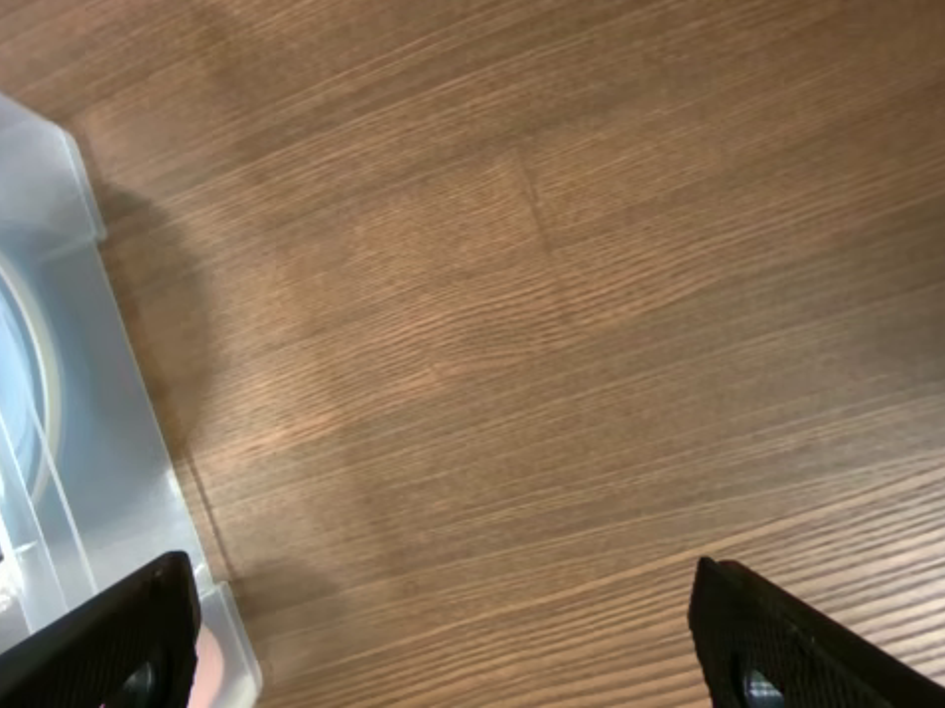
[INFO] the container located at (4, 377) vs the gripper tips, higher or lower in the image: Higher.
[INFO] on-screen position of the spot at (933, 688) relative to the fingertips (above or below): Below.
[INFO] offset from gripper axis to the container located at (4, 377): Left by 17.6 centimetres and down by 4.1 centimetres.
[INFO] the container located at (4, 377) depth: 24.5 centimetres.
